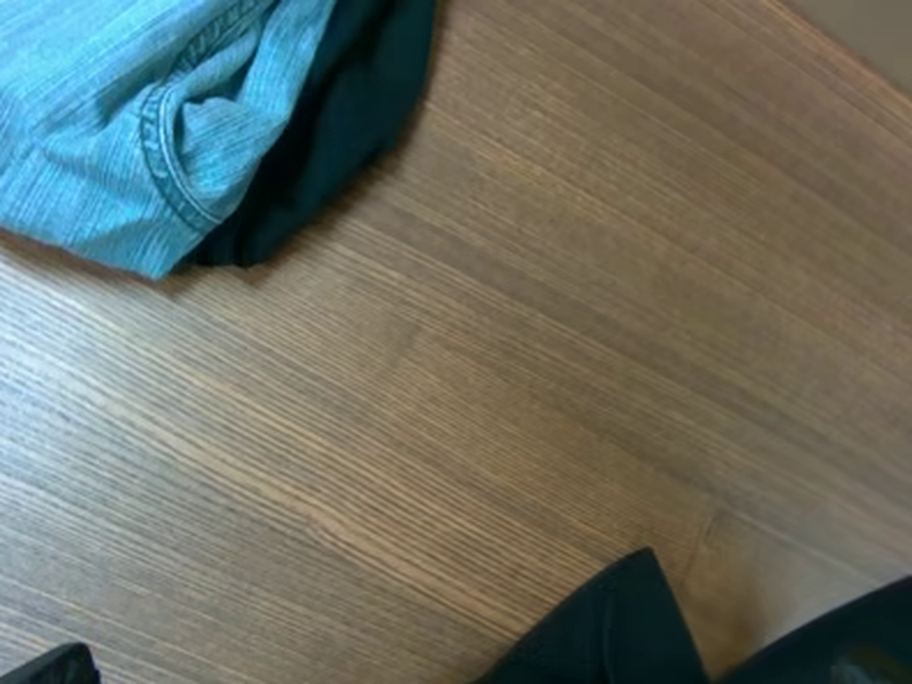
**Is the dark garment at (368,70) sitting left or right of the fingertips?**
left

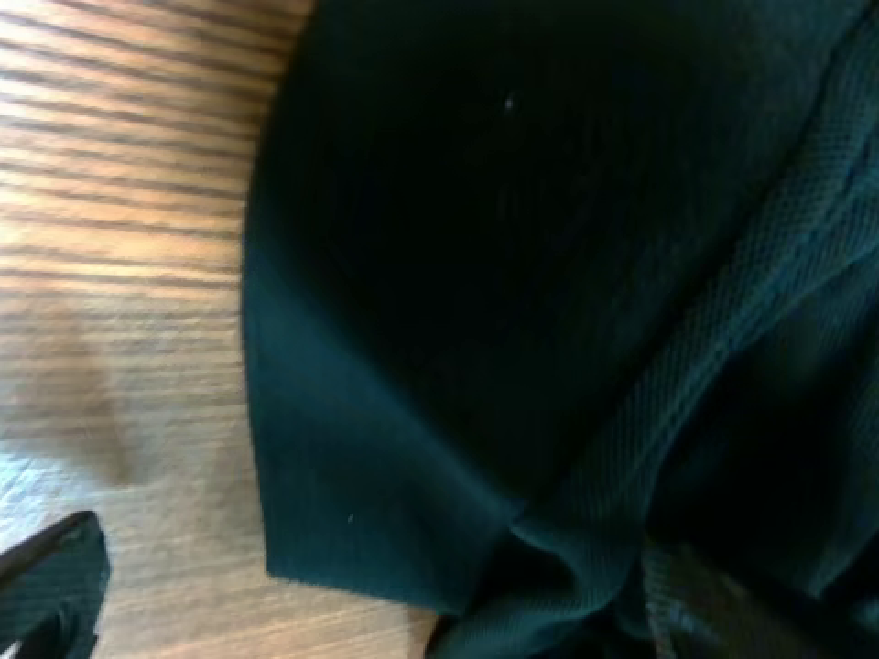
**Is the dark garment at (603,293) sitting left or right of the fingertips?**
right

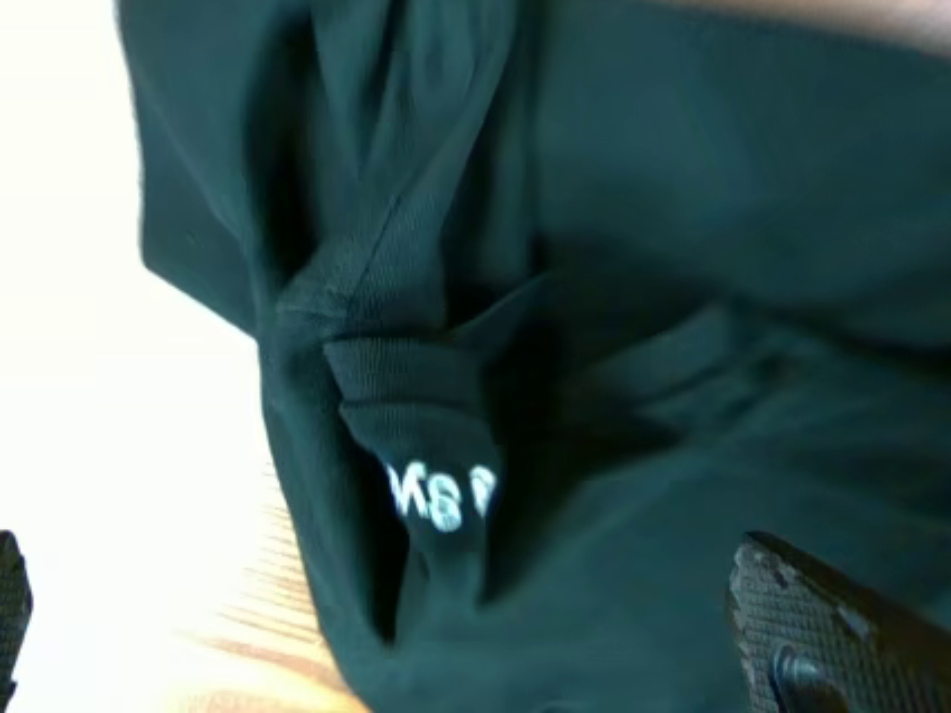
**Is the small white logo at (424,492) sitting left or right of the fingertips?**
right

